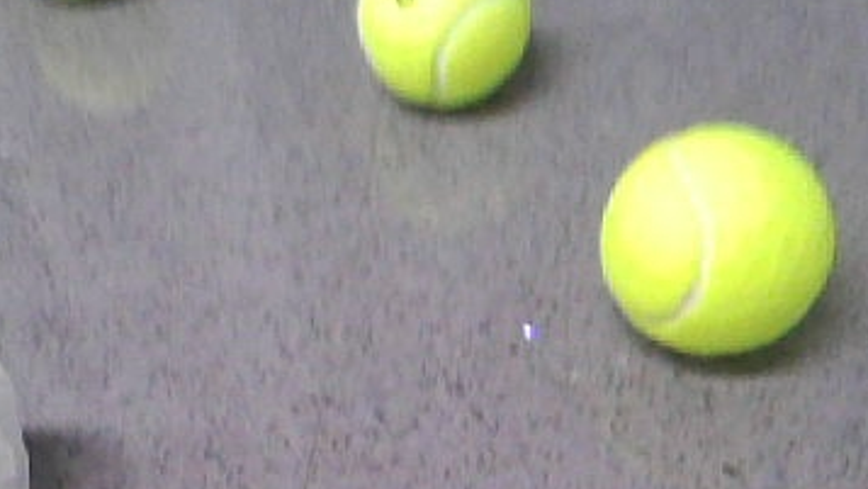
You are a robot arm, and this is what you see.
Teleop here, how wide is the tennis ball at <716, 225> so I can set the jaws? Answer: Roughly 6.5 cm.
